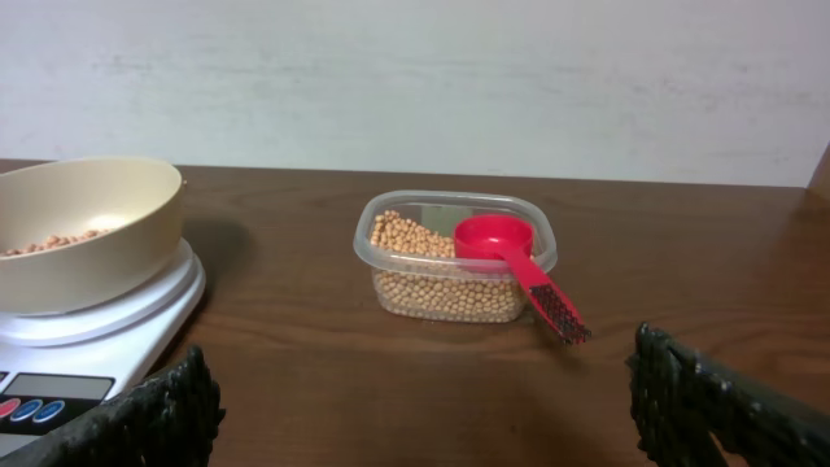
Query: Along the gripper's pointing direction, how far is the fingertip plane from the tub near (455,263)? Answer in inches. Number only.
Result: 7.6
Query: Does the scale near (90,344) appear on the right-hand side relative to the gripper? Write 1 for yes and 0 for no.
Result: 0
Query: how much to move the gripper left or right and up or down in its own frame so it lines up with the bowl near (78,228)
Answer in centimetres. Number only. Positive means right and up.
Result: -30.3, -8.4
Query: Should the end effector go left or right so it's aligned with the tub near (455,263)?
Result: right
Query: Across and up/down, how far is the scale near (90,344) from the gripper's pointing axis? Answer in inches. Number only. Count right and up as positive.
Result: -8.9, -4.9
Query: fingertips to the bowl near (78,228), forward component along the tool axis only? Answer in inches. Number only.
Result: 10.6
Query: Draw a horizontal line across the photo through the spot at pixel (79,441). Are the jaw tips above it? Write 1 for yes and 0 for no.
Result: 1
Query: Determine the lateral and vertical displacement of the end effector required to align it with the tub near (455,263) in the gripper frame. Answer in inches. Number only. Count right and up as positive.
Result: 1.2, -3.0
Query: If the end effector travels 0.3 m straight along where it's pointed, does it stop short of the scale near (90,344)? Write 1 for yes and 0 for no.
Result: 0
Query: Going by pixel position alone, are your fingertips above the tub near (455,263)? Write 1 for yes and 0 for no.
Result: 0
